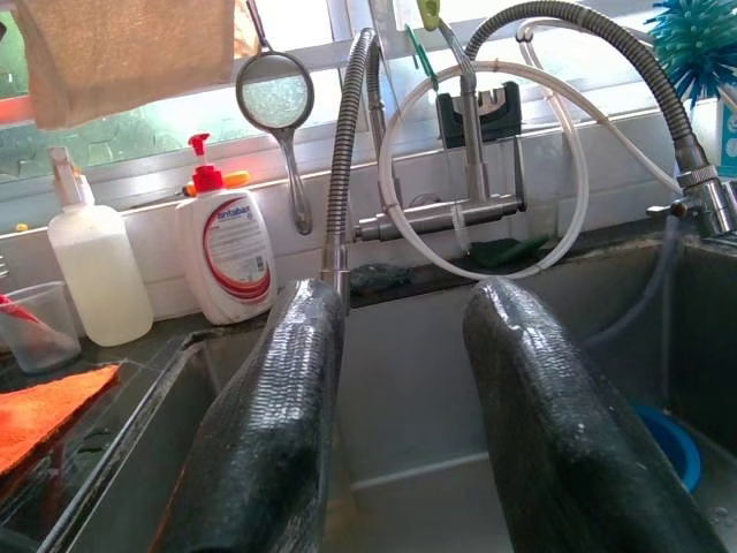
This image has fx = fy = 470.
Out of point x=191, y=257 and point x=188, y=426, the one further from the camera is point x=191, y=257.
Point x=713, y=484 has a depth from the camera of 45 cm.
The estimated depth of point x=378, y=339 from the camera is 48 cm.
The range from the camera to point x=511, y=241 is 51 cm.
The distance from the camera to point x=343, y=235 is 33 cm.
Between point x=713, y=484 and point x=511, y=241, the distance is 31 cm.
